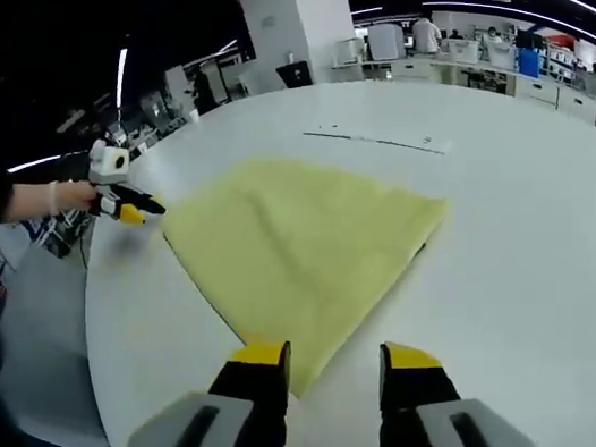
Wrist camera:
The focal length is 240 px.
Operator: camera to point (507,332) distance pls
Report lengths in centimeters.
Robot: 10.3 centimeters
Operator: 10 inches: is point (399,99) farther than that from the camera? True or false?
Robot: True
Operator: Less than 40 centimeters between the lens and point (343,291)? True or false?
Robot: True
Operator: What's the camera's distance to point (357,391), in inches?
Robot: 4.6 inches
